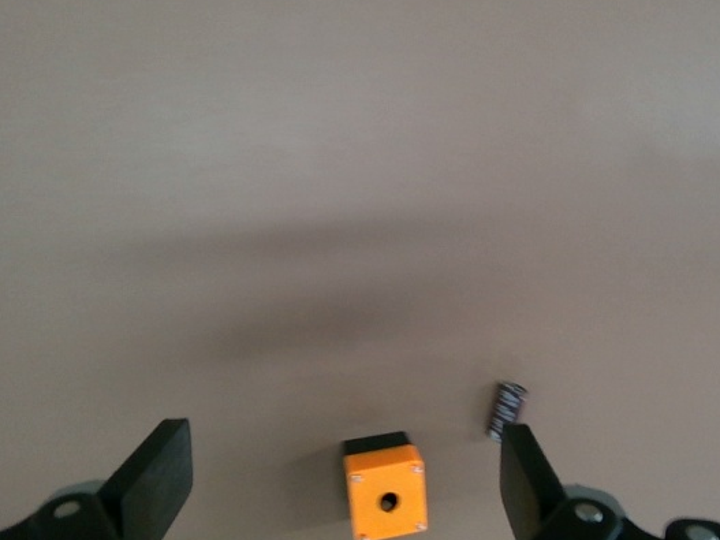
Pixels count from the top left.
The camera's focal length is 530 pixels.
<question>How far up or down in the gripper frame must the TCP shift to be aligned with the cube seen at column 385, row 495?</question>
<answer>Move 235 mm down.</answer>
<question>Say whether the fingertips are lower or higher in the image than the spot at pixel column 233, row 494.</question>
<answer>The fingertips are higher in the image.</answer>
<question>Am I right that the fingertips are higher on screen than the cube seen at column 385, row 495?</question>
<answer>Yes.</answer>
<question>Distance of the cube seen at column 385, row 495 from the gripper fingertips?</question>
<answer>416 mm from the fingertips.</answer>
